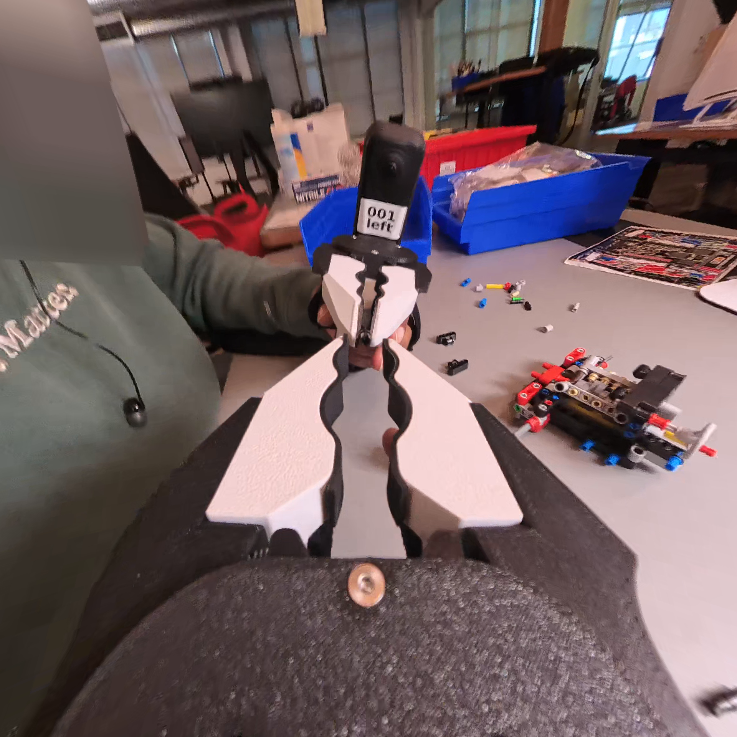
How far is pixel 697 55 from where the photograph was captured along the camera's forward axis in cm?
315.9

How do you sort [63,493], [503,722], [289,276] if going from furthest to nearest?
[289,276]
[63,493]
[503,722]

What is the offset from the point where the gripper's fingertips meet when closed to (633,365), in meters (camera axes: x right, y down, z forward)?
(0.241, 0.011, 0.128)

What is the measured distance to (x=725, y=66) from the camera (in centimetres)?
32.4

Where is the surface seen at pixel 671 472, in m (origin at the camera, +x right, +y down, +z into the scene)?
(0.197, 0.068, 0.201)

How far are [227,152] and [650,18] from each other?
19.140 ft

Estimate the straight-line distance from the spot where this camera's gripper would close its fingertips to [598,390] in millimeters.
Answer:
185

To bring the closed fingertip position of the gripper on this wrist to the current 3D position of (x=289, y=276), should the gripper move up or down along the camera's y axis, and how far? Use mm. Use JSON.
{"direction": "up", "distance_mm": 92}

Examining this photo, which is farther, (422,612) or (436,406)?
(436,406)

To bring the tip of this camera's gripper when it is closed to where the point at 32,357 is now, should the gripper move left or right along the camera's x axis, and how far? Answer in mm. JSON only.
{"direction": "left", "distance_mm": 194}

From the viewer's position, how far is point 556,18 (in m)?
3.17

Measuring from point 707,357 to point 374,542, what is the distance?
0.33 m

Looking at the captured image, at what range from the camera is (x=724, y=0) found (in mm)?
1213

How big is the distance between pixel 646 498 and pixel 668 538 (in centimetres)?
2.4

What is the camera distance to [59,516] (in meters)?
0.16

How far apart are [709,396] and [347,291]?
29.4 cm

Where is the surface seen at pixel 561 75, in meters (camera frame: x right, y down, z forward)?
(1.591, -2.419, 2.556)

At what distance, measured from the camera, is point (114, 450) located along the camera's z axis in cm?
19.8

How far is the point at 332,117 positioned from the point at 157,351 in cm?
116.1

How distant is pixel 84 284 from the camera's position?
23.0cm

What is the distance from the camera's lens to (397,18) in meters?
4.99

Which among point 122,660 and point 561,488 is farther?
point 561,488

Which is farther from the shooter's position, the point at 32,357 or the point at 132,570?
the point at 32,357

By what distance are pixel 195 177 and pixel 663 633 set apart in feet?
17.31

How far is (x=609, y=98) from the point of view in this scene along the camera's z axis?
455.7cm

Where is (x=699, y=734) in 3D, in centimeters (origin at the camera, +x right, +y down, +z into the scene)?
(4.3, 4.7, 4.0)

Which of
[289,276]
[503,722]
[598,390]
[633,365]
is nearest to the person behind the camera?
[503,722]
